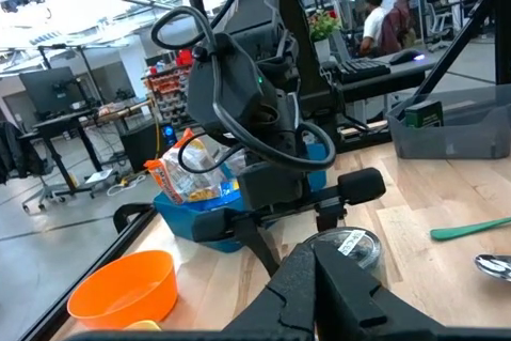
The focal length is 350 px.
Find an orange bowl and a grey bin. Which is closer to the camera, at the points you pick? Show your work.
Orange bowl: at (98, 300), depth: about 41.0 cm
Grey bin: at (478, 135), depth: about 52.0 cm
Depths: 41.0 < 52.0
Closer: orange bowl
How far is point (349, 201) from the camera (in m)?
0.325
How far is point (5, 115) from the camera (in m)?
4.713
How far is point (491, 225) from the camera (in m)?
0.377
